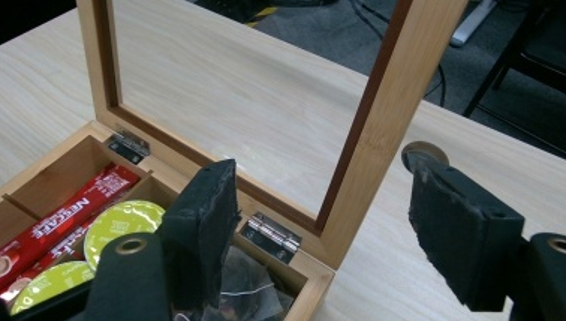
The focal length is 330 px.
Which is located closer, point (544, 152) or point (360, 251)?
point (360, 251)

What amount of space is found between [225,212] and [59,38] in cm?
51.1

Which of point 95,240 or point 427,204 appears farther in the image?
point 95,240

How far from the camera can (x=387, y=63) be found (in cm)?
13.3

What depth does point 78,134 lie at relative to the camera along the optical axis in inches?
10.40

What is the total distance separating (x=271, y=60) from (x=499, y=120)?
1.300 meters

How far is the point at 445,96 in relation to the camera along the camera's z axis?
1.279 meters

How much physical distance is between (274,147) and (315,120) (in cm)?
3.2

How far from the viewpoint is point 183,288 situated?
7.2 centimetres

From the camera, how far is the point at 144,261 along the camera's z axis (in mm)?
61

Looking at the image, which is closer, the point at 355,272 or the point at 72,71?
the point at 355,272

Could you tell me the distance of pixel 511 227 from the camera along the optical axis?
0.066 meters

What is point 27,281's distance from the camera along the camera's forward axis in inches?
8.68

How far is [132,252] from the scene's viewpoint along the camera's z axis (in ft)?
0.210

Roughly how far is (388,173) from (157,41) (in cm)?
23.8

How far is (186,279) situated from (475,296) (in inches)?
2.54

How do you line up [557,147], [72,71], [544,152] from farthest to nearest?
1. [557,147]
2. [72,71]
3. [544,152]

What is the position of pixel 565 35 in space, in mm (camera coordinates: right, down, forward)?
(731, -324, 807)

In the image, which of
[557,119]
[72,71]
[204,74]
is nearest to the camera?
[204,74]

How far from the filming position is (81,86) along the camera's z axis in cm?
40.6

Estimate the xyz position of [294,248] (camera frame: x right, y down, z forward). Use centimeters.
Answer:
(0.7, 5.6, 20.8)

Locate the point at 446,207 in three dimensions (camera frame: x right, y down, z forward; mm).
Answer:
(41, 12, 79)

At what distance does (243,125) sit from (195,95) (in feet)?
0.136
